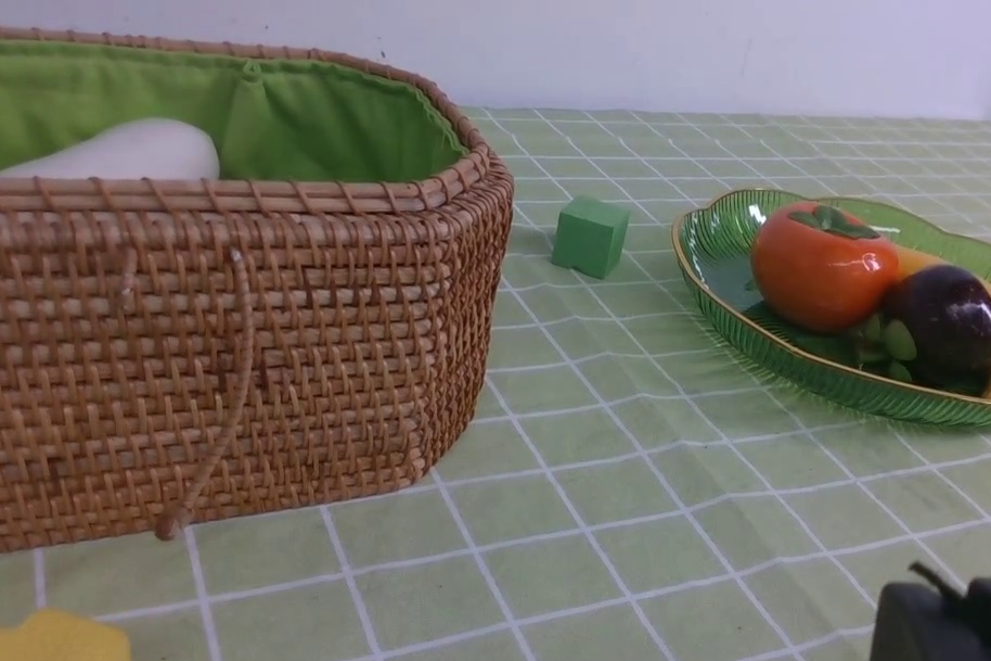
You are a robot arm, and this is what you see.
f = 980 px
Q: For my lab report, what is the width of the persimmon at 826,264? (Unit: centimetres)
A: Approx. 8.1 centimetres.
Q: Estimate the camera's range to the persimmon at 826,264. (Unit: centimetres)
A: Approx. 52.0 centimetres.
